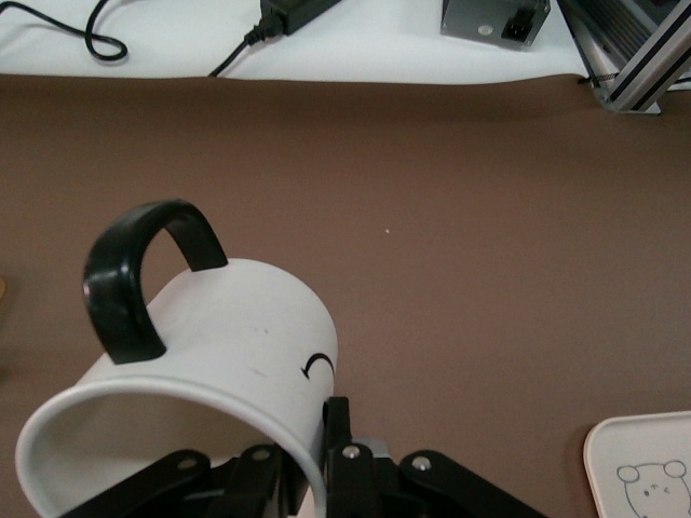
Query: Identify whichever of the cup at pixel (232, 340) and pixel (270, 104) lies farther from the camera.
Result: pixel (270, 104)
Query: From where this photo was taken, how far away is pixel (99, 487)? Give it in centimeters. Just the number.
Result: 14.5
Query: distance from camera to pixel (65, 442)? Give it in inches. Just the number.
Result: 5.2
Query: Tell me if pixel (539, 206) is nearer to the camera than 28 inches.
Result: yes
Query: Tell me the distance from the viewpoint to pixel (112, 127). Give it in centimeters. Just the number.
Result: 40.8
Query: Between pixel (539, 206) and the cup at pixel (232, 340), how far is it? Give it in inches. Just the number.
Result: 15.1
